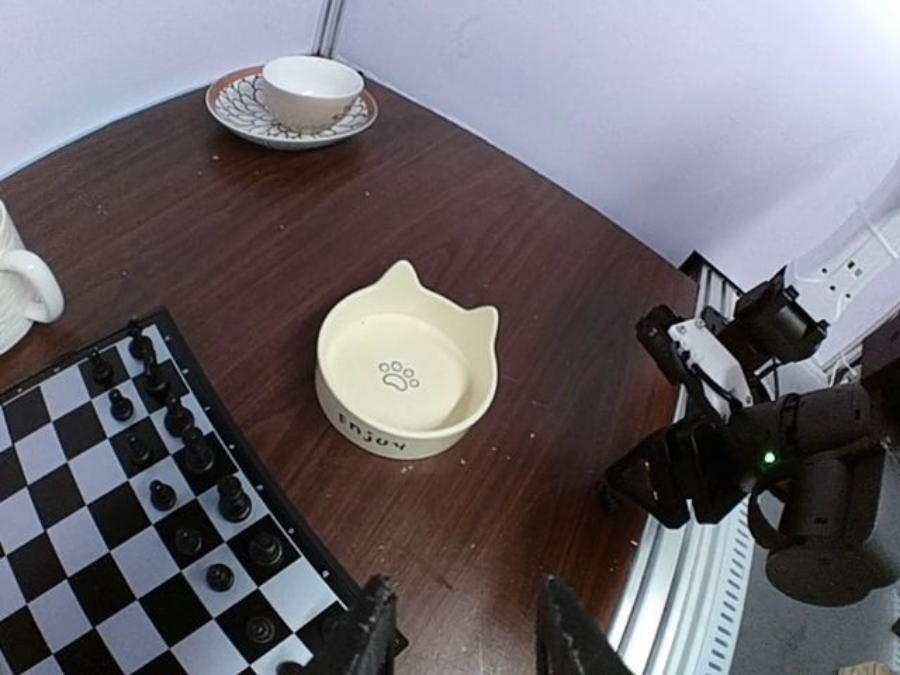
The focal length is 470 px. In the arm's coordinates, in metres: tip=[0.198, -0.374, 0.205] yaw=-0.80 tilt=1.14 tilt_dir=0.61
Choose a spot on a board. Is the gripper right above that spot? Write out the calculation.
Board: pixel (101, 594)
Spot straight below the gripper: (359, 643)
Error right in the picture ~ -0.148 m
Error up in the picture ~ -0.006 m (measured in the arm's xy plane; from this camera angle, the point appears above the landing spot)
Picture right, in the arm's axes = (cos(yaw), sin(yaw)) = (cos(-0.80), sin(-0.80)) = (0.697, -0.717)
Picture up, in the arm's axes = (-sin(yaw), cos(yaw)) = (0.717, 0.697)
Move = error right * picture right + error up * picture up = -0.148 * (0.697, -0.717) + (-0.006) * (0.717, 0.697) = (-0.107, 0.102) m
Target = tip + move = (0.198, -0.374) + (-0.107, 0.102) = (0.091, -0.272) m
Length of the move = sqrt((-0.107)**2 + 0.102**2) = 0.148 m
Lined up (within 0.02 m)? 0.148 >= 0.02, so no
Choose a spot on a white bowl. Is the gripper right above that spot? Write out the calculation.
White bowl: pixel (408, 359)
Spot straight below the gripper: (359, 643)
Error right in the picture ~ 0.013 m
Error up in the picture ~ 0.200 m
Picture right, in the arm's axes = (cos(yaw), sin(yaw)) = (cos(-0.80), sin(-0.80)) = (0.697, -0.717)
Picture up, in the arm's axes = (-sin(yaw), cos(yaw)) = (0.717, 0.697)
Move = error right * picture right + error up * picture up = 0.013 * (0.697, -0.717) + 0.200 * (0.717, 0.697) = (0.152, 0.130) m
Target = tip + move = (0.198, -0.374) + (0.152, 0.130) = (0.350, -0.244) m
Length of the move = sqrt(0.152**2 + 0.130**2) = 0.200 m
Lined up (within 0.02 m)? 0.200 >= 0.02, so no
